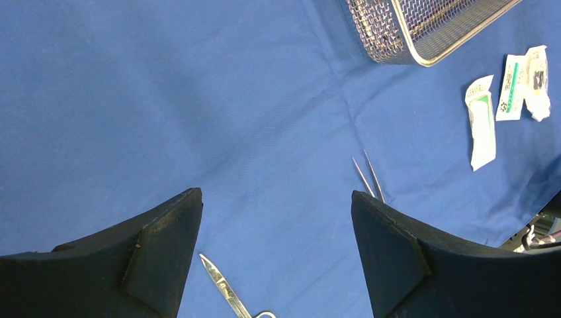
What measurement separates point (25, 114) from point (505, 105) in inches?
22.21

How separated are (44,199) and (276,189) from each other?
0.197m

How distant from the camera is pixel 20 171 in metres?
0.213

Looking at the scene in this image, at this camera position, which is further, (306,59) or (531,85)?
(531,85)

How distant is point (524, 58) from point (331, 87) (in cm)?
32.7

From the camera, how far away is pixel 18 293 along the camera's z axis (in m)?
0.049

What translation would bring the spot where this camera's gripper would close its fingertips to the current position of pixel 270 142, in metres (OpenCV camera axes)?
(-0.008, -0.036, 0.137)

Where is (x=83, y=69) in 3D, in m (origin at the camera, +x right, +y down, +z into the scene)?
(-0.151, -0.070, 0.216)

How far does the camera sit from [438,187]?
397 millimetres

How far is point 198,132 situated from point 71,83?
10.1 cm

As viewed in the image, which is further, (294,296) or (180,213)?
(294,296)

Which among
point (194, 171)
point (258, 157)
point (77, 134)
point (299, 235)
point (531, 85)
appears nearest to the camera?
point (77, 134)

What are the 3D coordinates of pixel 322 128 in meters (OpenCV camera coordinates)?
(0.045, -0.034, 0.307)

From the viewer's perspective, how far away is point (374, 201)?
0.121 m

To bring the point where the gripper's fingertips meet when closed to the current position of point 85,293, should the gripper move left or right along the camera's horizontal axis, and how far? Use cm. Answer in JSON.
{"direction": "left", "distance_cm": 4.0}

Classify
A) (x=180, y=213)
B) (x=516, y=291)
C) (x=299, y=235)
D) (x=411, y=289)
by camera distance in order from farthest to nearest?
(x=299, y=235), (x=180, y=213), (x=411, y=289), (x=516, y=291)

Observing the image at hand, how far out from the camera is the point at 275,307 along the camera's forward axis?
32.6 centimetres

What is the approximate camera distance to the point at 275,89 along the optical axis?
0.914 feet

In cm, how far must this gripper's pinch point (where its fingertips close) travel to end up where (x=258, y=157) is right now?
13.9

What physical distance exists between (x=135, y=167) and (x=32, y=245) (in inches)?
3.84

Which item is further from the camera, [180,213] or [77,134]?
[77,134]

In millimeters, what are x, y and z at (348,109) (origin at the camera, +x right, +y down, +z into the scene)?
(76, -56, 315)

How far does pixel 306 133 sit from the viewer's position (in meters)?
0.301

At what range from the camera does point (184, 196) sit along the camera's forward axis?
12.9cm

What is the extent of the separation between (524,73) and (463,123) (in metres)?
0.132

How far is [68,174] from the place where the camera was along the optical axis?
0.225 m

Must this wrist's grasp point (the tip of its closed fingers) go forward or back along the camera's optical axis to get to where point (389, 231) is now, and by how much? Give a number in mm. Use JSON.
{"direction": "back", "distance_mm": 52}
